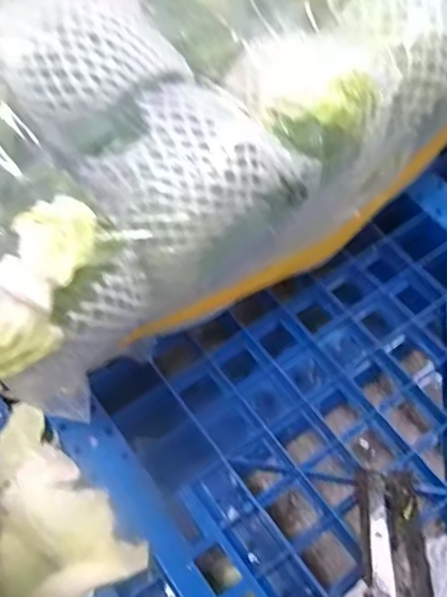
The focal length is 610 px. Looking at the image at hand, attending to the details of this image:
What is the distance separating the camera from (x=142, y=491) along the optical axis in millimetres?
591

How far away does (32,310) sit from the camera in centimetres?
41.1

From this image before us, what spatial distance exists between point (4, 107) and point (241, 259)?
0.233 m

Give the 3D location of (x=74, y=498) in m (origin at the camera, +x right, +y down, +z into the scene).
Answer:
(-0.142, 0.189, 0.565)

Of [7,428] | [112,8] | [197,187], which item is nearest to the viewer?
[197,187]

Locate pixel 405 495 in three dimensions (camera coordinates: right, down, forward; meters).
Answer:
(0.174, 0.190, 0.593)

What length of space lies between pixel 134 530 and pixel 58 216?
1.043 feet

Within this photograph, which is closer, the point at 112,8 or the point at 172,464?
the point at 112,8

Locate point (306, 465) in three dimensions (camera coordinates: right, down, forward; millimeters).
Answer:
(82, 167, 610)

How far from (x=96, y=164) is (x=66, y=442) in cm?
28.8

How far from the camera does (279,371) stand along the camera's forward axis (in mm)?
647

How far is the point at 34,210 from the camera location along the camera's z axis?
419mm

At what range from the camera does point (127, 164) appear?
0.481 metres

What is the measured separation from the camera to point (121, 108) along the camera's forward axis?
493 mm

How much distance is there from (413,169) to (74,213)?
39.7 cm

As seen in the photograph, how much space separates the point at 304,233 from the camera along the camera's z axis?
0.575 meters

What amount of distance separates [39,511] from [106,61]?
0.406 meters

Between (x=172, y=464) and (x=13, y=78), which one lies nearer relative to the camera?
(x=13, y=78)

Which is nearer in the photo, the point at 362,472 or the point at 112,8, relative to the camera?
the point at 112,8

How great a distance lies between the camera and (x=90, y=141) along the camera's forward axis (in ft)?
1.608

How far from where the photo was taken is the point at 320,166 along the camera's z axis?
51.8 cm

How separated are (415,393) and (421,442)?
5.2 cm

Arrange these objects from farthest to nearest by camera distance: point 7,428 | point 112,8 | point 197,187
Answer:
point 7,428 > point 112,8 > point 197,187
